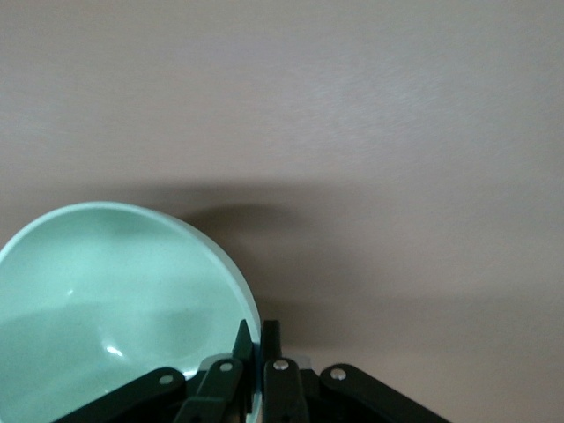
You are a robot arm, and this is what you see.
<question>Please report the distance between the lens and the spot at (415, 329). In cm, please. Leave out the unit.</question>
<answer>20.2</answer>
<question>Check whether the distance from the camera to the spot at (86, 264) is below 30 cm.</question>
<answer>Yep.</answer>
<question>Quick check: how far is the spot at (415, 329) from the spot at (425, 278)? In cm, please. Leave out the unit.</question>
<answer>3.2</answer>
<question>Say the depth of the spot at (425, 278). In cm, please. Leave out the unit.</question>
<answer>19.7</answer>
